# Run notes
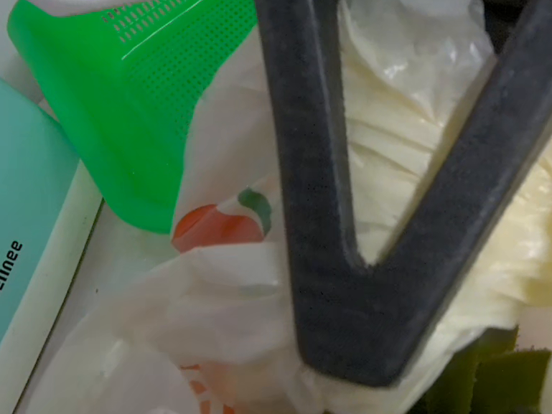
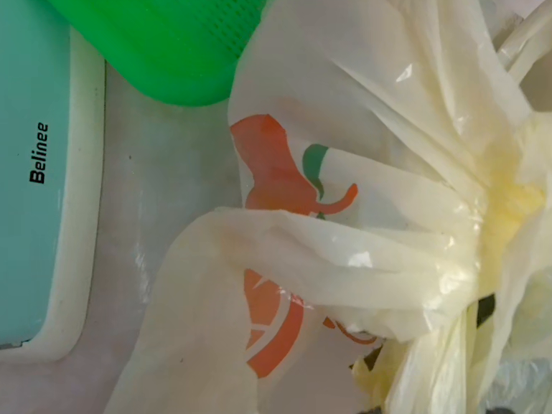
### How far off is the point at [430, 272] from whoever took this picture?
Approximately 8.7 cm.

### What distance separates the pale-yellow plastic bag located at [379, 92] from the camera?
About 9.5 cm.

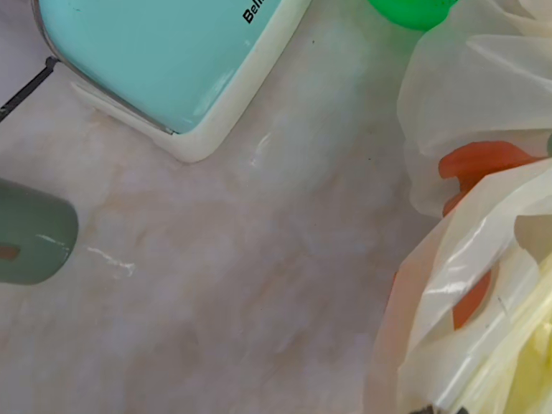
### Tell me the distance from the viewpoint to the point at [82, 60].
Estimated at 36.2 cm.

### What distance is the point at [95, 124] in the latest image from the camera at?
Around 55.4 cm.

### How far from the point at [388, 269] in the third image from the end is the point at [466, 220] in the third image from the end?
1.3 cm or so.

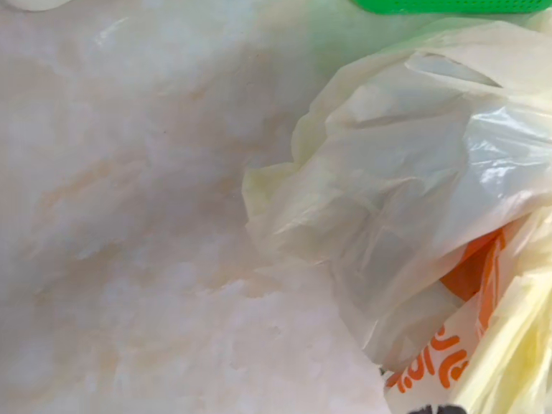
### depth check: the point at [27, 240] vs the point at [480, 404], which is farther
That's the point at [27, 240].

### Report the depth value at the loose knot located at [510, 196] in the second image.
I'd say 8.4 cm.

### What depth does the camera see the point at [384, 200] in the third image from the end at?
The point at [384, 200] in the third image from the end sits about 9.3 cm away.

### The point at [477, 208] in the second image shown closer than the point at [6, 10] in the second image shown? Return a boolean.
True

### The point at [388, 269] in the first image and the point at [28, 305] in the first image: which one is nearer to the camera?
It looks like the point at [388, 269] in the first image is nearer.

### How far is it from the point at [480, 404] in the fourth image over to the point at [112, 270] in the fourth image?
About 30.4 cm, straight-line.

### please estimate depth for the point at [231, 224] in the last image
It's roughly 37.0 cm from the lens.

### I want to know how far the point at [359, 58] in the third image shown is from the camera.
The camera is 43.2 cm from the point at [359, 58] in the third image shown.

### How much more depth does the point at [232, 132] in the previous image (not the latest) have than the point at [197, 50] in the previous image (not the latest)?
The point at [232, 132] in the previous image (not the latest) is farther by 6.6 cm.

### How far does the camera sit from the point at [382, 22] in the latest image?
Around 39.3 cm.

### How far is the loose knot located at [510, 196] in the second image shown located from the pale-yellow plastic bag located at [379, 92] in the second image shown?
Approximately 3.3 cm.

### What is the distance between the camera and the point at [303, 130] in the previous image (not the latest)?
About 44.0 cm.

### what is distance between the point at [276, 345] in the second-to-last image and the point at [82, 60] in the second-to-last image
Around 23.1 cm, point to point.

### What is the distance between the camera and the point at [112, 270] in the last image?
About 37.2 cm.

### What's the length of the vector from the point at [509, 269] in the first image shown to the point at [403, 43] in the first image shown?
Around 3.9 cm, point to point.

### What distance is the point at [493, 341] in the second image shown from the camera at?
Depth: 8.4 cm.

